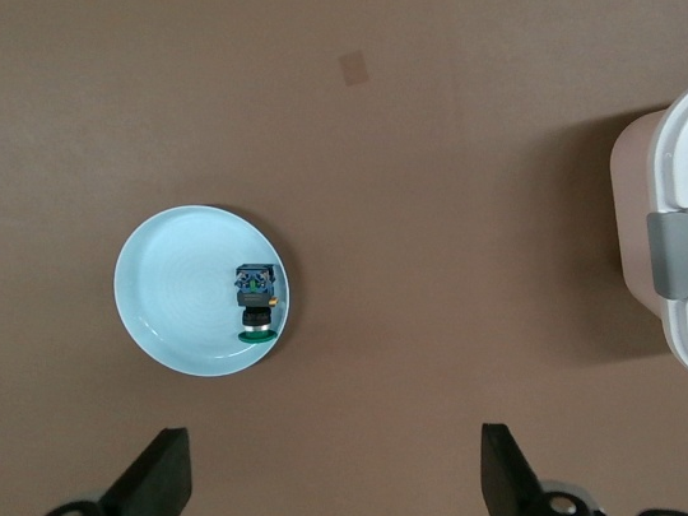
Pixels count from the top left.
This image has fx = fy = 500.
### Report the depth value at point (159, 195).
It's 0.520 metres away.

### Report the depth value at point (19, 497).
It's 0.617 metres away.

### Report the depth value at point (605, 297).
It's 0.504 metres away.

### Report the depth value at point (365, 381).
It's 0.547 metres away.

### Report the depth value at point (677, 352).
It's 0.360 metres away.

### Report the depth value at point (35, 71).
It's 0.503 metres away.

